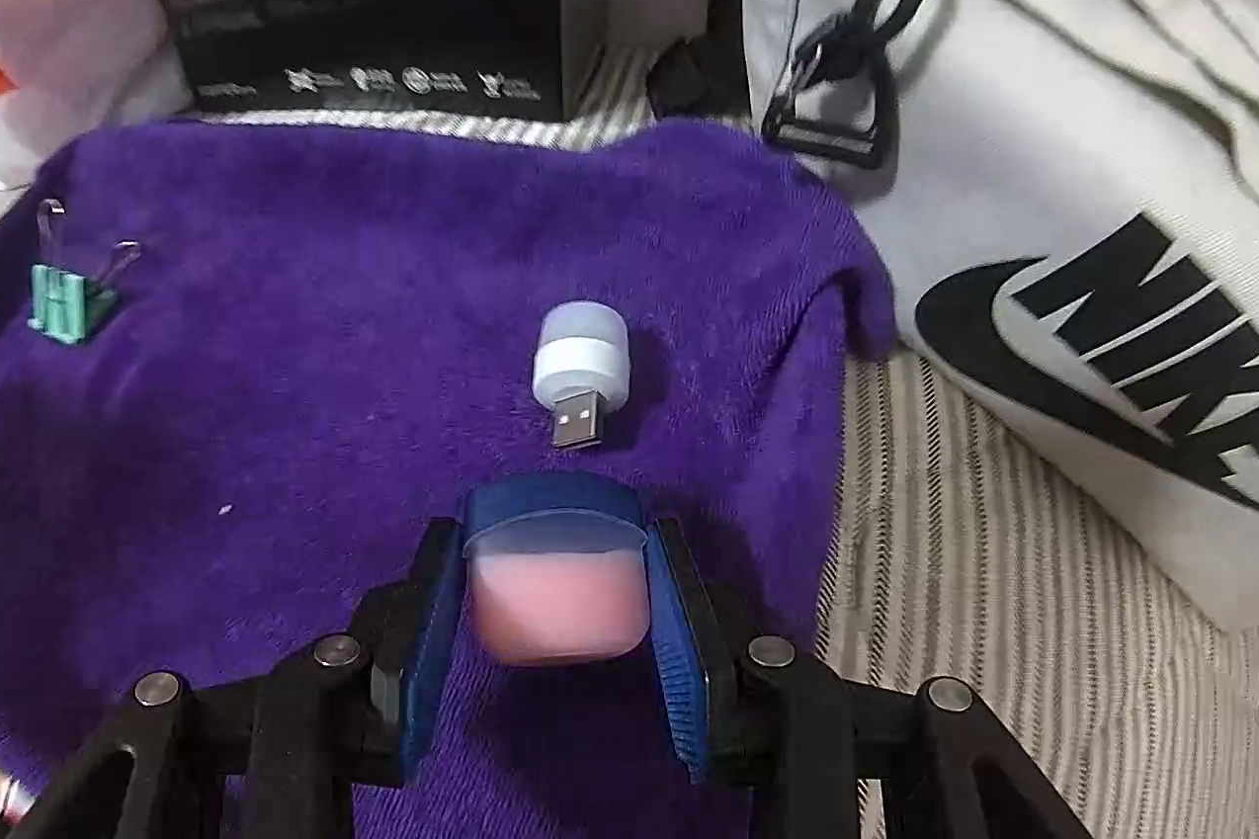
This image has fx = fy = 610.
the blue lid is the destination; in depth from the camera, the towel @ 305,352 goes closer
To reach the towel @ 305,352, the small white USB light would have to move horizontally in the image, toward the left.
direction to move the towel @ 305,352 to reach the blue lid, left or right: right
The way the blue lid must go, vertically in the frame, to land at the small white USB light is up.
